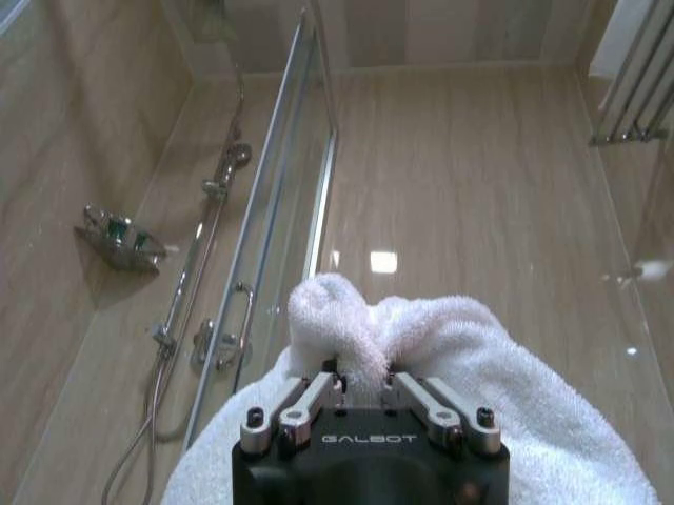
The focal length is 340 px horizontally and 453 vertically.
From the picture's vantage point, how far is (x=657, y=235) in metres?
1.05

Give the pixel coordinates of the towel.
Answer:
(421, 337)

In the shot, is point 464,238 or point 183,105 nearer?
point 464,238

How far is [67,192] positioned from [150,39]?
69.2 cm

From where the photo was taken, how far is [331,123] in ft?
5.02

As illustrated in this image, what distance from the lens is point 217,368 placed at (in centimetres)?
72.1

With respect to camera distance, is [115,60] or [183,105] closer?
[115,60]

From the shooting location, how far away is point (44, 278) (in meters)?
1.16

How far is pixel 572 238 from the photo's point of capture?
1.25 m

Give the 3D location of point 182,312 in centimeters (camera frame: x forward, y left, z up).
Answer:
(130.3, 59.9, -16.0)

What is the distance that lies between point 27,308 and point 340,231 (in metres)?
1.07

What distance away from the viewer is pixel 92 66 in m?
1.31

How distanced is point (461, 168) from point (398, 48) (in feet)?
1.90

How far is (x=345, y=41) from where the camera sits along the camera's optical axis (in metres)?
1.66

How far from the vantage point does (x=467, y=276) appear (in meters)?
1.24

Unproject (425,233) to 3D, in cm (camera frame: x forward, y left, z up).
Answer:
(133.2, -33.8, 7.1)

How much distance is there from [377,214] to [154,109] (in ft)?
3.71
